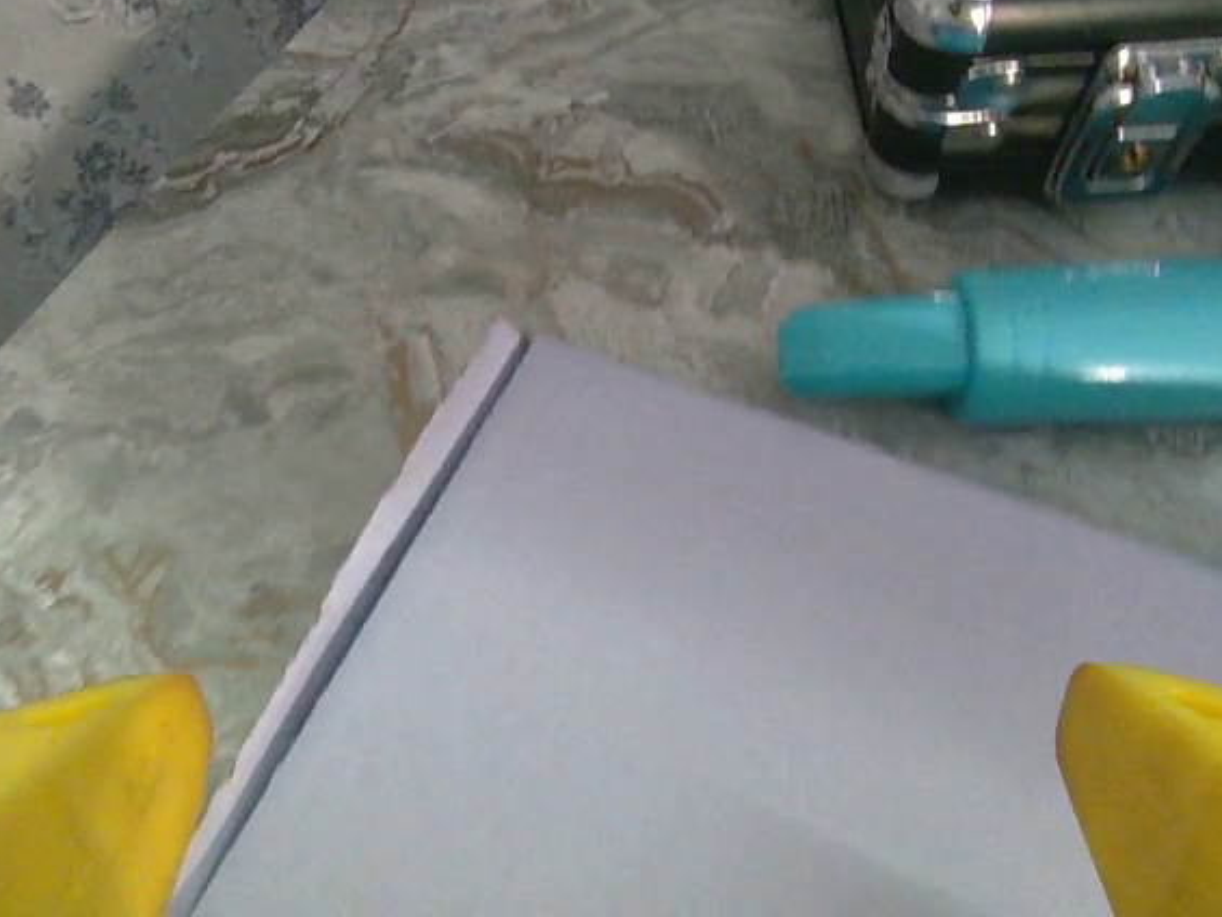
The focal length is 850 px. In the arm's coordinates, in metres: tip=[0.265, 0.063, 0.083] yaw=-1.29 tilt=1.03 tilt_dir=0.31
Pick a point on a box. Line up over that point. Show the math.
Box: at (660, 647)
Going straight down, the gripper lands at: (647, 794)
Error right in the picture ≈ 0.003 m
Error up in the picture ≈ 0.023 m
Picture right, in the arm's axes = (cos(yaw), sin(yaw)) = (cos(-1.29), sin(-1.29)) = (0.277, -0.961)
Picture up, in the arm's axes = (-sin(yaw), cos(yaw)) = (0.961, 0.277)
Move = error right × picture right + error up × picture up = 0.003 × (0.277, -0.961) + 0.023 × (0.961, 0.277) = (0.023, 0.003) m
Goal = tip + move = (0.265, 0.063) + (0.023, 0.003) = (0.288, 0.066) m
Distance to move = √(0.023² + 0.003²) = 0.023 m
Lined up to begin with (within 0.02 m)? 0.023 ≥ 0.02, so no
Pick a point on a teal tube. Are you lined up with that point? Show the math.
Teal tube: at (1136, 342)
Going straight down, the gripper lands at: (647, 794)
Error right in the picture ≈ 0.094 m
Error up in the picture ≈ 0.075 m
Picture right, in the arm's axes = (cos(yaw), sin(yaw)) = (cos(-1.29), sin(-1.29)) = (0.277, -0.961)
Picture up, in the arm's axes = (-sin(yaw), cos(yaw)) = (0.961, 0.277)
Move = error right × picture right + error up × picture up = 0.094 × (0.277, -0.961) + 0.075 × (0.961, 0.277) = (0.098, -0.070) m
Goal = tip + move = (0.265, 0.063) + (0.098, -0.070) = (0.363, -0.007) m
Distance to move = √(0.098² + (-0.070)²) = 0.120 m
Lined up (within 0.02 m)? 0.120 ≥ 0.02, so no
